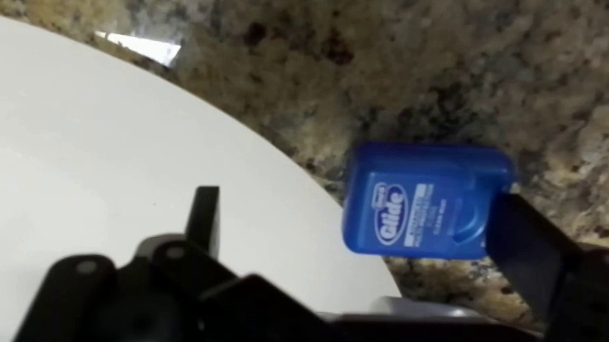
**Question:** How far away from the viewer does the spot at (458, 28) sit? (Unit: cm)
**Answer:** ~15.2 centimetres.

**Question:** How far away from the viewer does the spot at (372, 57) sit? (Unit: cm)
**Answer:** ~15.5 centimetres.

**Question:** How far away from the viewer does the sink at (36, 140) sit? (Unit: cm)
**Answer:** ~17.0 centimetres.

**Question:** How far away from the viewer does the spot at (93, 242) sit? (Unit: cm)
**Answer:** ~20.1 centimetres.

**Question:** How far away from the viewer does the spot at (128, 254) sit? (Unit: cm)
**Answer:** ~20.5 centimetres.

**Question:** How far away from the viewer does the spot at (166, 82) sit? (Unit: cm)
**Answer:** ~15.8 centimetres.

